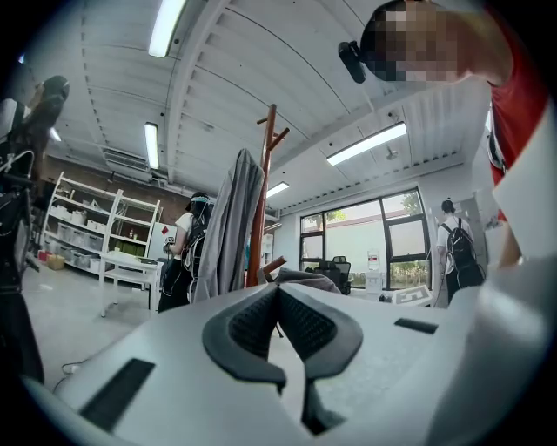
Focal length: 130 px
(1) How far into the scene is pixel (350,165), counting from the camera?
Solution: 236 cm
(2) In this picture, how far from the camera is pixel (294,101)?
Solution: 129 cm
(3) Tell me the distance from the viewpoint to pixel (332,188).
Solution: 334 cm
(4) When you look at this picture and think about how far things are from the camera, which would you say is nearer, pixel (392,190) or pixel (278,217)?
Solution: pixel (392,190)
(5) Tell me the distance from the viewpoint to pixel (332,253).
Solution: 363 cm
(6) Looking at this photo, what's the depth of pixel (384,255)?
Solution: 256 cm
